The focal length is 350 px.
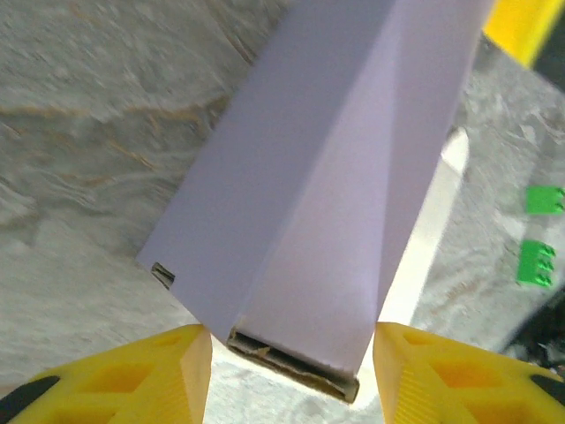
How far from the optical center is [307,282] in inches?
3.30

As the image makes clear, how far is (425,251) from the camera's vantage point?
0.311 m

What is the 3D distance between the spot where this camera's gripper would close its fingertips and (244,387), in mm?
156

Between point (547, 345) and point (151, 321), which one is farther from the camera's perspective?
point (547, 345)

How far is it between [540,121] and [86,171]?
0.484 metres

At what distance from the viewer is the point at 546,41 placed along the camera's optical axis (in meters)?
0.117

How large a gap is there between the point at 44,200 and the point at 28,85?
0.184 feet

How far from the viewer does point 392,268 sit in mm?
97

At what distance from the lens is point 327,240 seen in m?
0.086

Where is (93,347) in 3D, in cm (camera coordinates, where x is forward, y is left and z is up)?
(18.0, 10.2, -7.1)

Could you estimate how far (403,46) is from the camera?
0.098 m

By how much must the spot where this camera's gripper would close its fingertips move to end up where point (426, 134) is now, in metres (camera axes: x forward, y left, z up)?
(0.011, -0.041, 0.058)

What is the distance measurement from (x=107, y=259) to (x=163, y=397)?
0.142 m

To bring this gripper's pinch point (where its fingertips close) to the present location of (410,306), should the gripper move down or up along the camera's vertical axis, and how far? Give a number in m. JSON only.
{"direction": "down", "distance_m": 0.047}

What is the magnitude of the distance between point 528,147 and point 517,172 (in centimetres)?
3.9

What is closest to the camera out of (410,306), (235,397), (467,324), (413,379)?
(413,379)

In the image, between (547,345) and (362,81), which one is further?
(547,345)

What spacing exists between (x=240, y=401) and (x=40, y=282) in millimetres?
138

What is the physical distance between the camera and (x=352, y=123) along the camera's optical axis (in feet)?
0.293

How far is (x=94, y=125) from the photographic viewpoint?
18.0 centimetres

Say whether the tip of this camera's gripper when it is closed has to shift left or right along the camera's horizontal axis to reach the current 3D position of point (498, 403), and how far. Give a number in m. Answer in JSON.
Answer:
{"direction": "right", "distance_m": 0.033}

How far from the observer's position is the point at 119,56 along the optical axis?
7.29 inches

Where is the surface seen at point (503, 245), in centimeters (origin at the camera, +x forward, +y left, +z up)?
(37.7, -23.8, -3.6)

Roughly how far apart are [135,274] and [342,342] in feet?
0.465

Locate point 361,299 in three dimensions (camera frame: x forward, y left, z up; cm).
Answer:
(9.1, -2.0, -2.3)

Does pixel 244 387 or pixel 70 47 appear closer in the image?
pixel 70 47

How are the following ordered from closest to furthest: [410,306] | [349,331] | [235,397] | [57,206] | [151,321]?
[349,331]
[57,206]
[151,321]
[235,397]
[410,306]
